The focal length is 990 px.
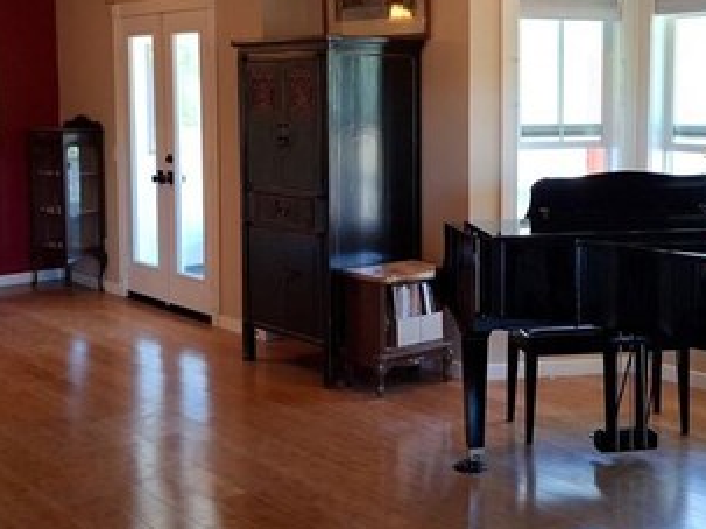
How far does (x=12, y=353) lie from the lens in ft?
19.2

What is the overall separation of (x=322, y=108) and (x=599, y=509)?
2.41 metres

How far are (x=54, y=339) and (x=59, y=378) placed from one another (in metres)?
0.90

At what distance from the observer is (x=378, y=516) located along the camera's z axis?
11.7ft

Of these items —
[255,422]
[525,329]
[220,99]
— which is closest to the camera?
[525,329]

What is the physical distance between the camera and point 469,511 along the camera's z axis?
3.57 m

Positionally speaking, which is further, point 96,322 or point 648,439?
point 96,322

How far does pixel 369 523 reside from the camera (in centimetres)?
351

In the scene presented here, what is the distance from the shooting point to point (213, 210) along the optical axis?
6.35 meters

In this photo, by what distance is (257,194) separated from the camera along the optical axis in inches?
217

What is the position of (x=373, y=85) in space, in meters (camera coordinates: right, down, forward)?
(0.11, -0.94, 5.12)

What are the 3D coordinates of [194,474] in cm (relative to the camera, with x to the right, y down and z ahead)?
(-61, 81, 399)

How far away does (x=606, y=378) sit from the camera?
13.1 feet

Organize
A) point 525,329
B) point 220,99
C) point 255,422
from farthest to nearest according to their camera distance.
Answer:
point 220,99, point 255,422, point 525,329

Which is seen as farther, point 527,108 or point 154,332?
point 154,332

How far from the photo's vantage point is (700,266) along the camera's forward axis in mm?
2941

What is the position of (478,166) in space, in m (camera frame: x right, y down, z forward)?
(0.64, -0.50, 4.99)

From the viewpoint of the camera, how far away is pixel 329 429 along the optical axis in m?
4.46

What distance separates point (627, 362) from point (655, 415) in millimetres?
279

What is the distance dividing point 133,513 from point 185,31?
143 inches

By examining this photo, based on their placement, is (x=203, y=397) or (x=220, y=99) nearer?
(x=203, y=397)

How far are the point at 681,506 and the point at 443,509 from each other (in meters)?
0.85

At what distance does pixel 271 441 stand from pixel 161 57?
3.26m
